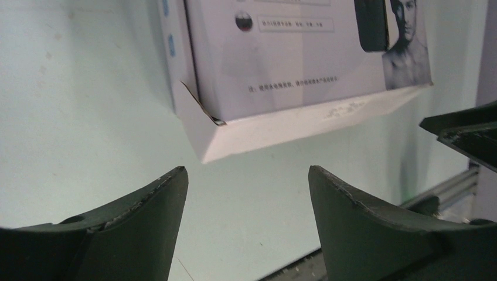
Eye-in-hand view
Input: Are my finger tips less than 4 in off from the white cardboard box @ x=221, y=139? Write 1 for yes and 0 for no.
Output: 1
